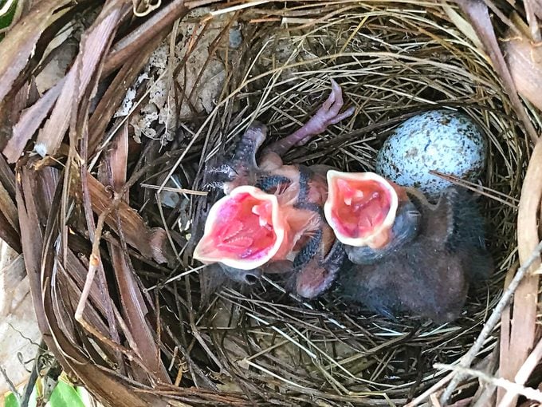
### Estimate depth: the speckled egg @ (433, 151). Give it in metres. No need to be exact. Format: JSON
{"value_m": 0.20}

